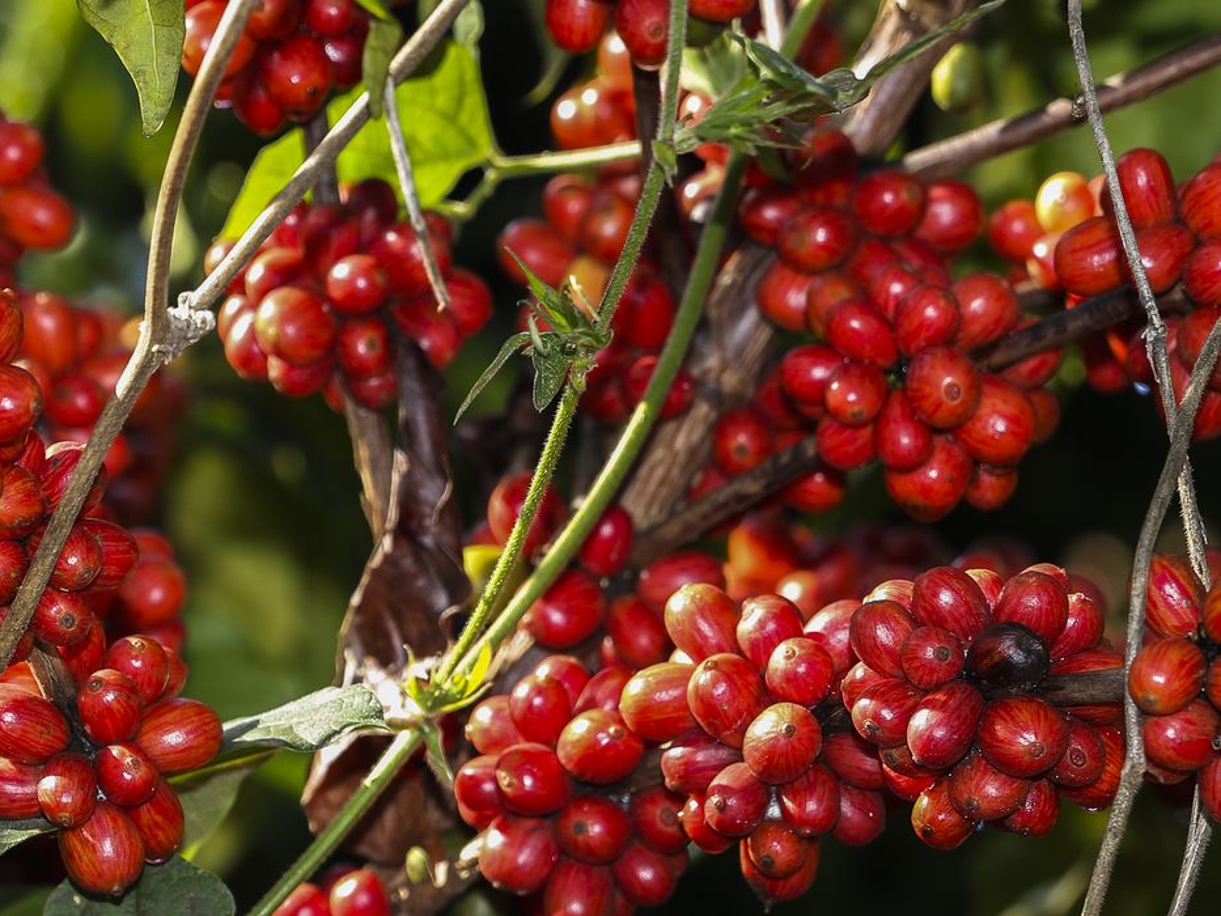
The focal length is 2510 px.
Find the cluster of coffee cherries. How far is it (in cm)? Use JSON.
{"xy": [887, 335], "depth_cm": 38.7}
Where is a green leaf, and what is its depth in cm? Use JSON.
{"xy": [368, 155], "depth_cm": 43.0}
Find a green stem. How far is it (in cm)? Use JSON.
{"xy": [520, 526], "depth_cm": 33.9}
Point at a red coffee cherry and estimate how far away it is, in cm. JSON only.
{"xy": [21, 726], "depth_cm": 33.7}
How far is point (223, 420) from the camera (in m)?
0.586
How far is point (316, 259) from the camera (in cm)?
39.8
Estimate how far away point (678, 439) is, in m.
0.417
